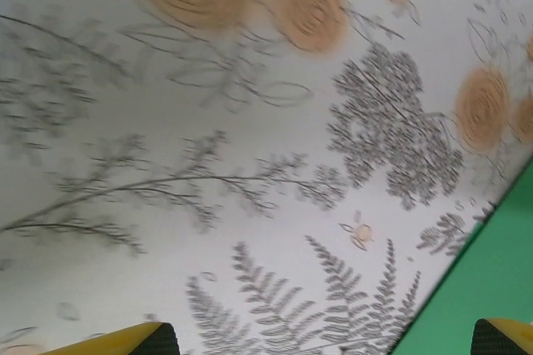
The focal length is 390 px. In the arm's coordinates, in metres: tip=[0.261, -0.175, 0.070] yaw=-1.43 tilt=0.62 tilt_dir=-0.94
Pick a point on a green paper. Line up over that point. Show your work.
Green paper: pixel (504, 274)
Going straight down, the gripper lands at: (238, 267)
Gap right in the image ~ 0.162 m
Gap up in the image ~ -0.038 m
Image right, in the arm's axes = (cos(yaw), sin(yaw)) = (cos(-1.43), sin(-1.43)) = (0.140, -0.990)
Image up, in the arm's axes = (-sin(yaw), cos(yaw)) = (0.990, 0.140)
Move = gap right * image right + gap up * image up = 0.162 * (0.140, -0.990) + (-0.038) * (0.990, 0.140) = (-0.015, -0.166) m
Target = tip + move = (0.261, -0.175) + (-0.015, -0.166) = (0.246, -0.341) m
Distance to move = sqrt((-0.015)**2 + (-0.166)**2) = 0.167 m
Lined up already (within 0.02 m)? 0.167 >= 0.02, so no
